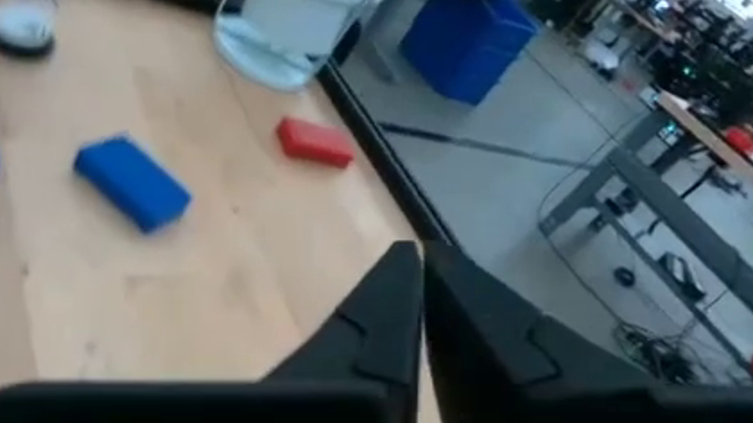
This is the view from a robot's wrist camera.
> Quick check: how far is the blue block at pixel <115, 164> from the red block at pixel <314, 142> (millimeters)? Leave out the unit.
178
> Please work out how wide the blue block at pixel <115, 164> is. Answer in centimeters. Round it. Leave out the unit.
3
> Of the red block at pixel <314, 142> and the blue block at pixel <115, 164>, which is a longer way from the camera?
red block
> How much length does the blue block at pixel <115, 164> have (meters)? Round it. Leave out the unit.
0.07
